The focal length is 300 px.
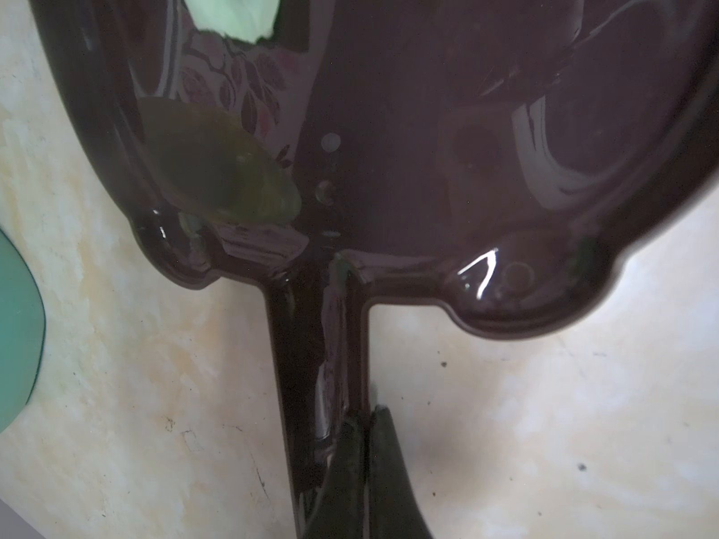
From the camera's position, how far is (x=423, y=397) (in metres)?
0.102

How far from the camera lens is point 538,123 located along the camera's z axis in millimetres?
66

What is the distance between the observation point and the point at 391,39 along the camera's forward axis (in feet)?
0.226

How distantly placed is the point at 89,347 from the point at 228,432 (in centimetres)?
9.4

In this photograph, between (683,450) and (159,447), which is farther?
(159,447)

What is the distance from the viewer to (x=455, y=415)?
0.328ft

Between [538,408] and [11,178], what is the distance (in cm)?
23.8

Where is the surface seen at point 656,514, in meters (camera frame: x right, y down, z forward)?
(0.085, 0.065, 0.088)

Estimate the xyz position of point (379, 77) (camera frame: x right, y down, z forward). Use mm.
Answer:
(5, -45, 73)

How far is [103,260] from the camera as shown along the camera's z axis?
13.9cm

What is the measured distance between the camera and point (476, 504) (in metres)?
0.109

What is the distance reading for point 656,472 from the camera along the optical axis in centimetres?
8.4

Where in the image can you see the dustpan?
(392, 139)

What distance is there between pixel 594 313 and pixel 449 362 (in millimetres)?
40

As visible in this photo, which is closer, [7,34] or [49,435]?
[7,34]

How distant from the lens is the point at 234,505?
0.168 metres

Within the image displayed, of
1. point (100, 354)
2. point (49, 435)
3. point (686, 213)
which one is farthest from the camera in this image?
point (49, 435)

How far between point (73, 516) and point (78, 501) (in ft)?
0.123
